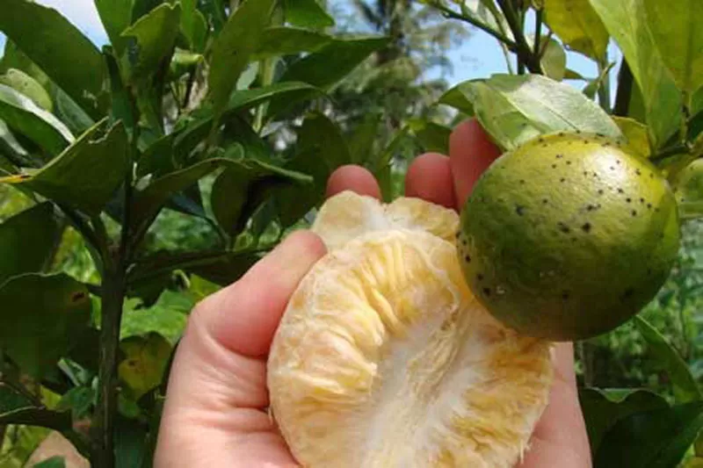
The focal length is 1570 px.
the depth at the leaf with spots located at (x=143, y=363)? Approximately 26.6 inches.
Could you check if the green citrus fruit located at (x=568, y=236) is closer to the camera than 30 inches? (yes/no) Yes.
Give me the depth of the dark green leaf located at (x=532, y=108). Approximately 20.5 inches.
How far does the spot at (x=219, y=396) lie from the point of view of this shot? Approximately 22.7 inches.
